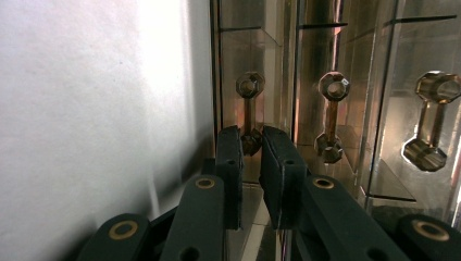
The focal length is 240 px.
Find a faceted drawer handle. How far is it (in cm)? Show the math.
Pixel: (439, 84)
Edge pixels: (422, 170), (442, 72)
Span in pixels = √((442 - 422)² + (170 - 72)²) = 100 px
Real span ≈ 3.0 cm
Distance from the camera = focal length × real span / span in pixels = 240 × 3.0 / 100 = 7.2 cm
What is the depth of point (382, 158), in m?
0.084
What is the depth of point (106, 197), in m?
0.052
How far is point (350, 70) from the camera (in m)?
0.081
